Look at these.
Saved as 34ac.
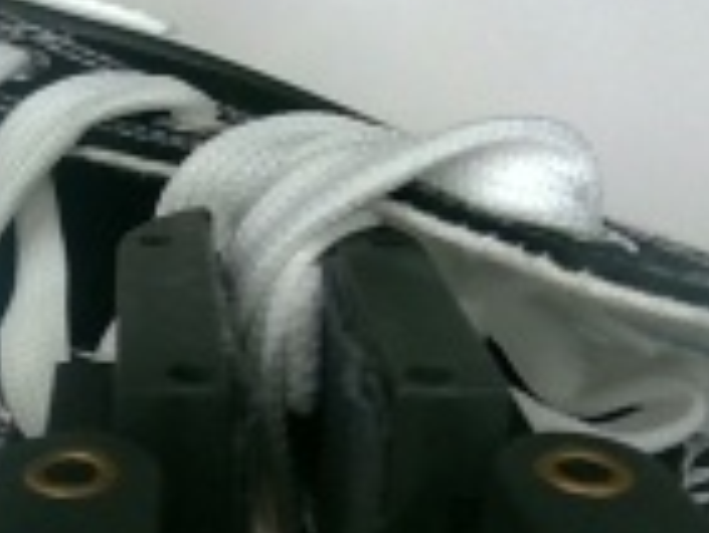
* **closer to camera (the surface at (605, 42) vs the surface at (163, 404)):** The surface at (163, 404)
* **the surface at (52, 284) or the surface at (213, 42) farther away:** The surface at (213, 42)
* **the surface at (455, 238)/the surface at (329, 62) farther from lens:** The surface at (329, 62)
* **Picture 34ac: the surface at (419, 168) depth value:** 12.0 centimetres
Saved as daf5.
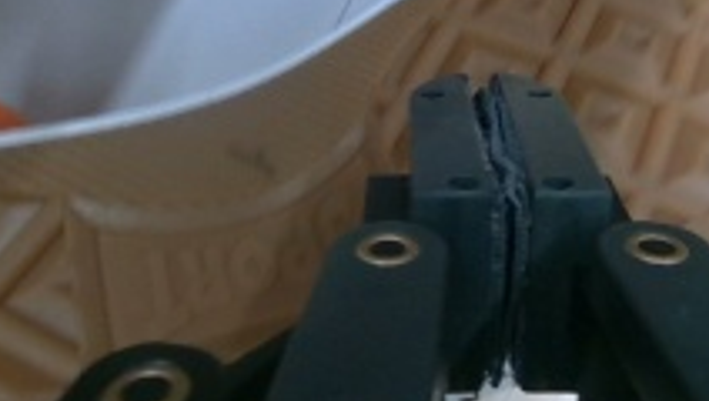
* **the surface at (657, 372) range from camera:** 6.3 centimetres
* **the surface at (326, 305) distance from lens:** 7.2 centimetres
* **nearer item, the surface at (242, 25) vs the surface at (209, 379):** The surface at (209, 379)
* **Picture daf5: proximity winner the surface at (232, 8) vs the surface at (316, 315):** The surface at (316, 315)
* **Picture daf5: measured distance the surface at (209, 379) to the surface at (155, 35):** 15.2 centimetres
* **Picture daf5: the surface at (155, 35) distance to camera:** 19.9 centimetres
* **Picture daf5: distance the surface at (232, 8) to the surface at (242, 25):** 0.6 centimetres
